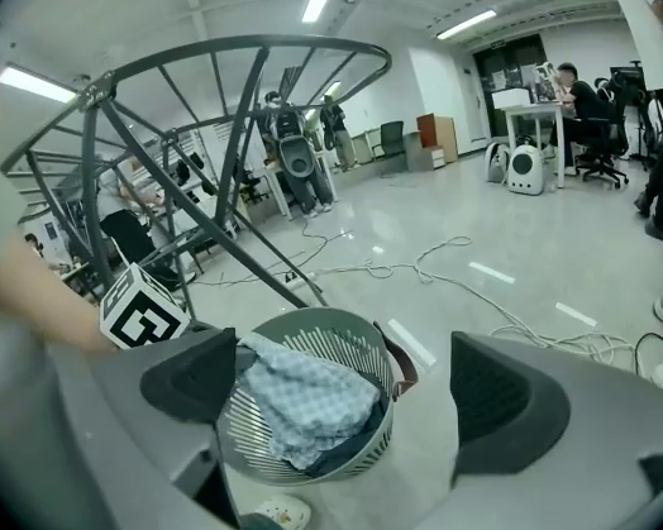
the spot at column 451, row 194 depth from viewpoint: 1.60 meters
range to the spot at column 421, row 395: 0.44 meters
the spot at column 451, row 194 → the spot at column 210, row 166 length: 3.51 meters
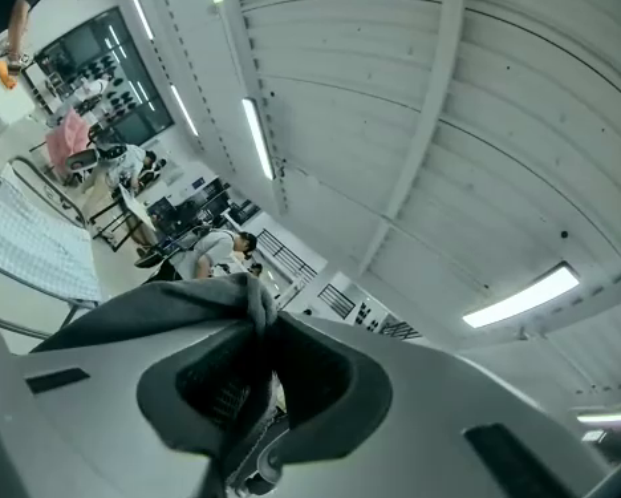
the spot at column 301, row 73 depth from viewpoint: 1.45 meters
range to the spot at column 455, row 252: 1.88 meters
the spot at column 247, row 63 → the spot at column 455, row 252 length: 2.95 meters
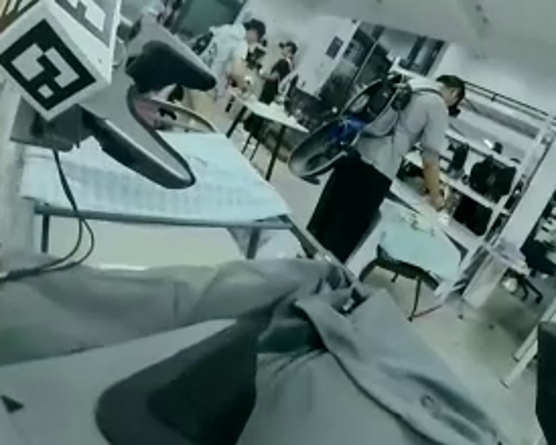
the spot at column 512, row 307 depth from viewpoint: 2.49 meters
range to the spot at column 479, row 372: 1.76 meters
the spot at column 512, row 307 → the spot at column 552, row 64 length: 2.72 meters
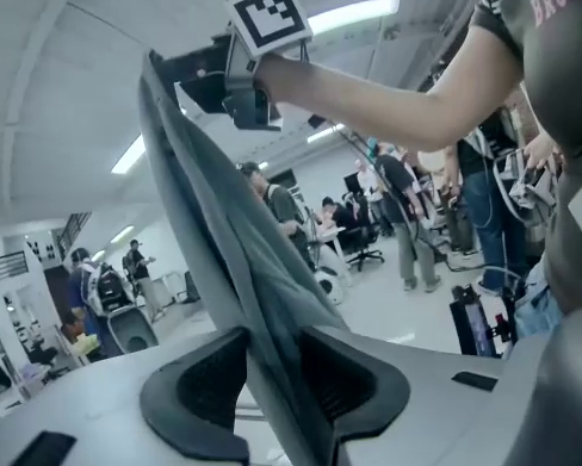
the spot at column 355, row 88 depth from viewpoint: 0.17 meters
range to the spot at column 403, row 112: 0.18 meters
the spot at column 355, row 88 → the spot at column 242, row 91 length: 0.13 meters
